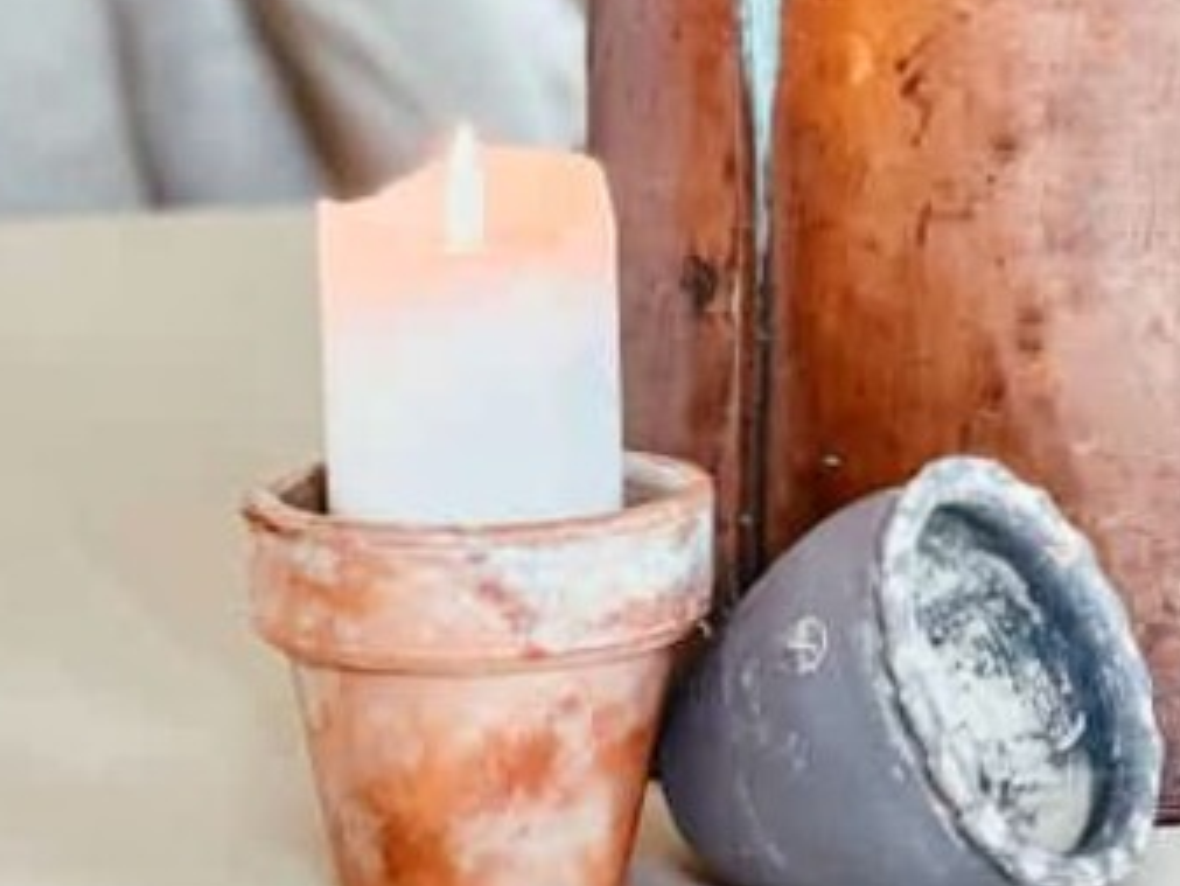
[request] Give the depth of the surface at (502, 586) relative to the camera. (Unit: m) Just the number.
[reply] 1.56
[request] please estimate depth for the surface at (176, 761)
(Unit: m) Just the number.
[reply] 1.72
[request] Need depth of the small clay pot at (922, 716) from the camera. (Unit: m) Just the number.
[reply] 1.57
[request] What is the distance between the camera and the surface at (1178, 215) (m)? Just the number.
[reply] 1.65
